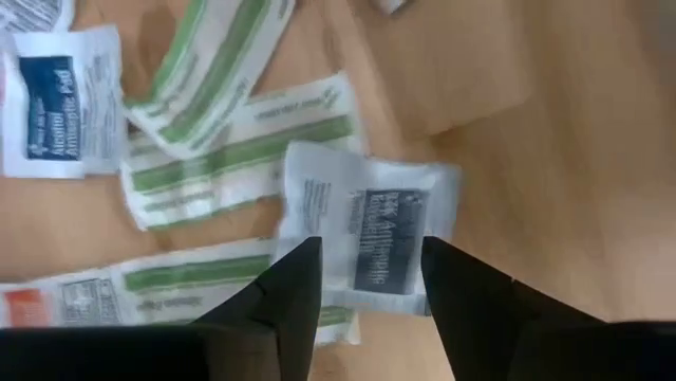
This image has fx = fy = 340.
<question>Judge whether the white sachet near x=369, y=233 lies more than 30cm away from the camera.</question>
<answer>no</answer>
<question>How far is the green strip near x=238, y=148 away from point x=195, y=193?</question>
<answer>2.1cm</answer>
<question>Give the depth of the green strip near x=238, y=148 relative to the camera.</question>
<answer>11.3cm</answer>
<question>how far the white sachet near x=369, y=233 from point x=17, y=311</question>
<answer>13.7cm</answer>
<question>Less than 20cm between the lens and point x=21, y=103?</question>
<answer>yes</answer>
